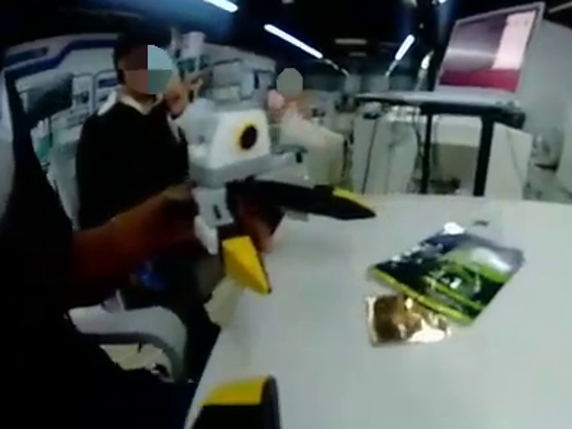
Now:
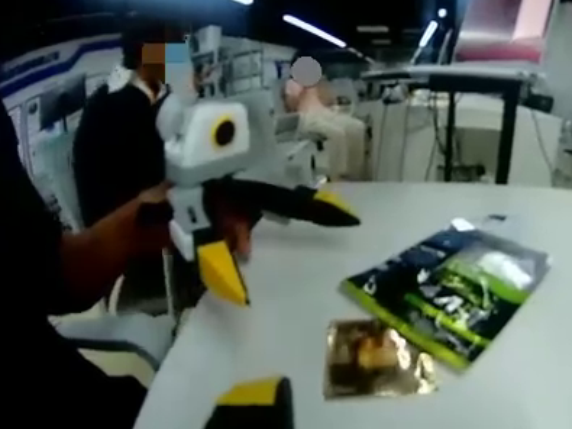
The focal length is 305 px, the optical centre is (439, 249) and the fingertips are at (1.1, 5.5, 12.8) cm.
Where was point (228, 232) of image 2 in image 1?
[250, 228]
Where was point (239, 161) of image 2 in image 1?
[261, 163]
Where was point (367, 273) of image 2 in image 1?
[385, 262]
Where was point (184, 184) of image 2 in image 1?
[209, 184]
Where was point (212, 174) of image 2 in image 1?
[235, 175]
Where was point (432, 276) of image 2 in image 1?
[436, 264]
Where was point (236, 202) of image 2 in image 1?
[255, 201]
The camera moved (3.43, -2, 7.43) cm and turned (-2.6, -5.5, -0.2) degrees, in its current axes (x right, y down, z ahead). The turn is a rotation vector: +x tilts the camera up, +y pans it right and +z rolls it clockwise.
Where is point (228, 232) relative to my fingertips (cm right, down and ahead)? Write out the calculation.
Match in image 1: (250, 228)
Lens distortion: too large to triangulate
Depth: about 22.0 cm
Right of the camera: about -18.5 cm
Down from the camera: about -1.5 cm
Offset = (right, down, depth) - fingertips = (-18.5, -1.5, 22.0) - (1.1, 5.5, 12.8) = (-19.6, -7.0, 9.2) cm
Between the fingers? no
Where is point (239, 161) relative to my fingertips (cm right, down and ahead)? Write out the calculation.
Match in image 1: (261, 163)
Lens distortion: too large to triangulate
Depth: about 21.6 cm
Right of the camera: about -17.4 cm
Down from the camera: about -7.7 cm
Offset = (right, down, depth) - fingertips = (-17.4, -7.7, 21.6) - (1.1, 5.5, 12.8) = (-18.5, -13.2, 8.8) cm
Between the fingers? no
